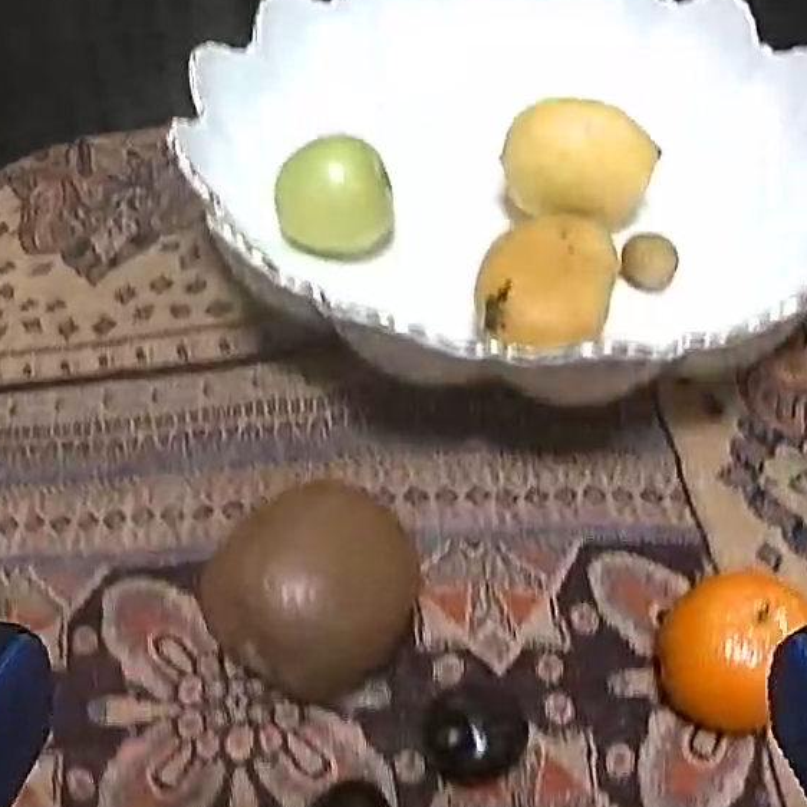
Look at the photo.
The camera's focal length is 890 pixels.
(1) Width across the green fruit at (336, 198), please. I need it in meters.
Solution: 0.05 m
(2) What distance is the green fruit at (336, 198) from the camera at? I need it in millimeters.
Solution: 330 mm
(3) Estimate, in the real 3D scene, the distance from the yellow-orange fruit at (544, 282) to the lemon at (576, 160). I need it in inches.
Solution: 3 in
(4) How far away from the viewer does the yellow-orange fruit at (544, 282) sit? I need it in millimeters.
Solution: 296 mm
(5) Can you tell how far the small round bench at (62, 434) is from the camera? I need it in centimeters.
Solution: 31 cm
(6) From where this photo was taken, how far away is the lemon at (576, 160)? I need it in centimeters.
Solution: 33 cm
